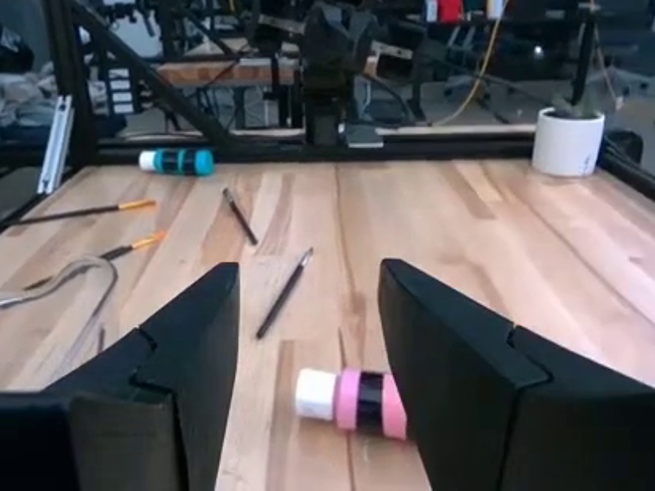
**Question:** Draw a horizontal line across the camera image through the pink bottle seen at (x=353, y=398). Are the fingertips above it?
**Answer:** yes

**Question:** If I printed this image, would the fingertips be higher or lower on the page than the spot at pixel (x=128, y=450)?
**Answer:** higher

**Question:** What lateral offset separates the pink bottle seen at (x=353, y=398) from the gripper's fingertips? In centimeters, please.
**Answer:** right by 3.5 centimeters

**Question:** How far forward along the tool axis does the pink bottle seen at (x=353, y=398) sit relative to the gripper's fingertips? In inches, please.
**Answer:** 5.2 inches

